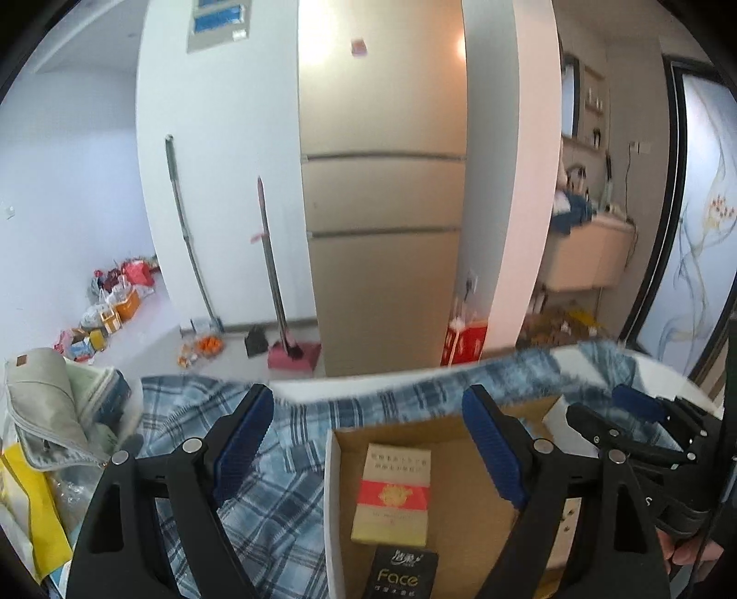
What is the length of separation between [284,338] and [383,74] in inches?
44.43

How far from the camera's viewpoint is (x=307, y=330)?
1.593m

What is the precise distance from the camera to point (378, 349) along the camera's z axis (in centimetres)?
114.6

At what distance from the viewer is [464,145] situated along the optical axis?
0.753 metres

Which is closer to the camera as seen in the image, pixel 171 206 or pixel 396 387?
pixel 396 387

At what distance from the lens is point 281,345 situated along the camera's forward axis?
1.396 m

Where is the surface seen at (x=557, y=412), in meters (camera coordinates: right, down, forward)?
(0.201, 0.108, 0.239)

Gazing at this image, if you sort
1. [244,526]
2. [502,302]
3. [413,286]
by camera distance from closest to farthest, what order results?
[244,526] → [413,286] → [502,302]

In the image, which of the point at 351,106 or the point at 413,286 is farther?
the point at 413,286

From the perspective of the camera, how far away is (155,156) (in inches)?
38.03

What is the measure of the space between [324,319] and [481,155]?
1.013 metres

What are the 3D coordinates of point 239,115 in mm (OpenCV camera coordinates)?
(-592, -897, 975)

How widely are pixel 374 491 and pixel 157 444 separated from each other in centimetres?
20.3

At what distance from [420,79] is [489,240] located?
76.9 centimetres

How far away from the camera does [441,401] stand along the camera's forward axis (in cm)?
29.8

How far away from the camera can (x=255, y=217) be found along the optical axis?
126.5cm

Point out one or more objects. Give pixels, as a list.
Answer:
- black packet [399, 576]

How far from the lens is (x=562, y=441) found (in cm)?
22.2
